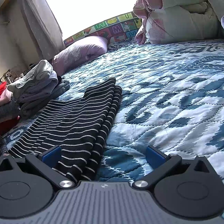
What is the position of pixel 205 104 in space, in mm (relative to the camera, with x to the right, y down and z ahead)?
(141, -13, 155)

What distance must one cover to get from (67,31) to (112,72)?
167.6 cm

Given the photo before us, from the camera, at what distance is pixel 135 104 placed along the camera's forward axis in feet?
0.754

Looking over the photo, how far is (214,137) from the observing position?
10.9cm

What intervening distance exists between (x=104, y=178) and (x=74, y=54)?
1305mm

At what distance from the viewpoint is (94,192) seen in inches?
1.98

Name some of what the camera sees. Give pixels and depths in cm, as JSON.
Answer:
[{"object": "bed", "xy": [183, 96], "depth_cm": 19.4}, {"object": "striped garment", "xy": [77, 120], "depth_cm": 21.4}, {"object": "pillow", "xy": [79, 52], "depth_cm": 117.8}]

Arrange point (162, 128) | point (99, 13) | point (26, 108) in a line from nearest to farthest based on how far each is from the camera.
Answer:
point (162, 128) → point (26, 108) → point (99, 13)

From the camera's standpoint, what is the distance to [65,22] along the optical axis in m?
1.500

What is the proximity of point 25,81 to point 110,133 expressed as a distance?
1.534ft

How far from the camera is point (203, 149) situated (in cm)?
10.6

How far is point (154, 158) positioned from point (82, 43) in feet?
4.656

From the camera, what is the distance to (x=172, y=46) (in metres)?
0.556

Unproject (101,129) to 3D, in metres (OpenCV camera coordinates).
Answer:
(-0.015, 0.026, 0.183)

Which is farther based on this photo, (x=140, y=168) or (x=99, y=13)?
(x=99, y=13)

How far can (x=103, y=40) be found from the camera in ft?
4.686

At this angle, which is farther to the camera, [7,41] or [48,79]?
[7,41]

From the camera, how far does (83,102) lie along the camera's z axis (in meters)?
0.277
